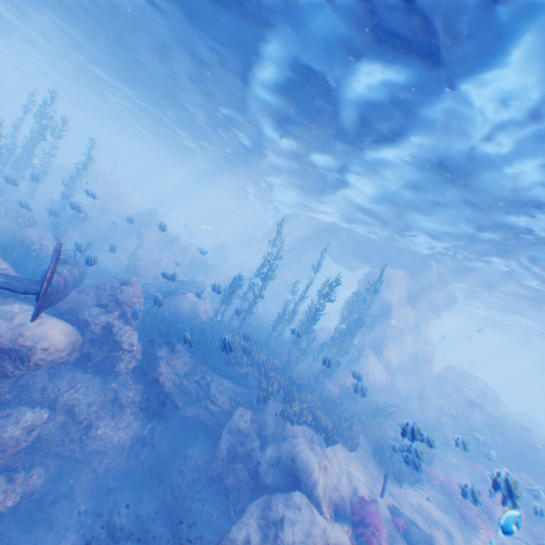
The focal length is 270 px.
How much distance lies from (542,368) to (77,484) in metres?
70.3

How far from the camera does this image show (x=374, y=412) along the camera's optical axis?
50.1ft

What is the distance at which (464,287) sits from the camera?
27.0m

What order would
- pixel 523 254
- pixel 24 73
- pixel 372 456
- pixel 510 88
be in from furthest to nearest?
pixel 24 73, pixel 523 254, pixel 372 456, pixel 510 88

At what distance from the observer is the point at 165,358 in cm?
1151

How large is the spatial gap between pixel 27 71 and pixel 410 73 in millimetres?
56919

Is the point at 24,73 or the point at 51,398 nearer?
the point at 51,398

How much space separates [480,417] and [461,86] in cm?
2056

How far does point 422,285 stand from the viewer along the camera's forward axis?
24.7 metres

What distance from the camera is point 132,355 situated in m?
10.4

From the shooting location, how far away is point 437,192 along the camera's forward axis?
1372 cm

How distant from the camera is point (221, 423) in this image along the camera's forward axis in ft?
35.7

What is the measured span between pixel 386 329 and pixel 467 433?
26.3 feet

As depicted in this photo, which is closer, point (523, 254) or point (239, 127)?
point (523, 254)

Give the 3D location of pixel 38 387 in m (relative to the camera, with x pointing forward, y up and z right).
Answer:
(8.72, -3.69, -7.48)

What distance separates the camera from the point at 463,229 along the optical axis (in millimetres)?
15875

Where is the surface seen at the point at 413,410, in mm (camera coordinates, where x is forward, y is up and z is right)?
(18250, -9211, 9439)

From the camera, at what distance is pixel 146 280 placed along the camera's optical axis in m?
17.2

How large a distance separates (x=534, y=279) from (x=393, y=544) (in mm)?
17527

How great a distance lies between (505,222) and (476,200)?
2013 mm

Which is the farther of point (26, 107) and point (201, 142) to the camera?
point (201, 142)

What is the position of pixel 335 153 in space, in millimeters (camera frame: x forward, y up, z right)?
(15344, 6689, 3572)

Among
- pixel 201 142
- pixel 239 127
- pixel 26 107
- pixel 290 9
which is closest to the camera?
pixel 290 9
